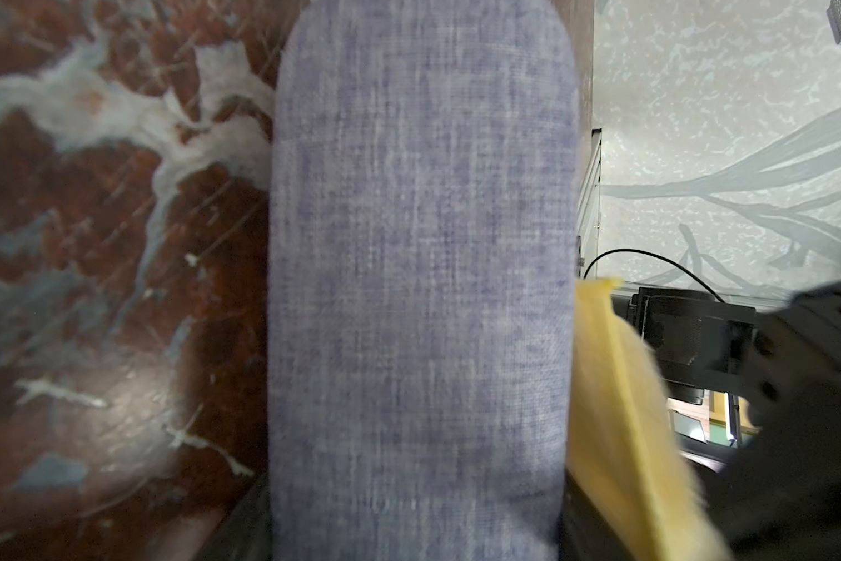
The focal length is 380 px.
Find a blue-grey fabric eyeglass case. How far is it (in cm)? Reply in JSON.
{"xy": [418, 288], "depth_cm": 6.8}
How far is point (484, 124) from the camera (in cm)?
6.8
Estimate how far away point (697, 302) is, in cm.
31.6
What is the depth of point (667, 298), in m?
0.340
